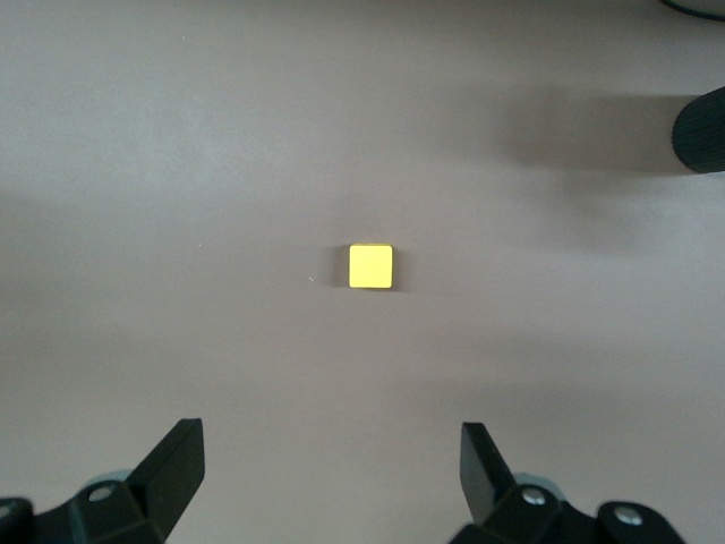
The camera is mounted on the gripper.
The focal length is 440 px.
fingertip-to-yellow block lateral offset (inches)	right: 0.8
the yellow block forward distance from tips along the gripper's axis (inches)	14.1
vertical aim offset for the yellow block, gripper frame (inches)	up: 1.4
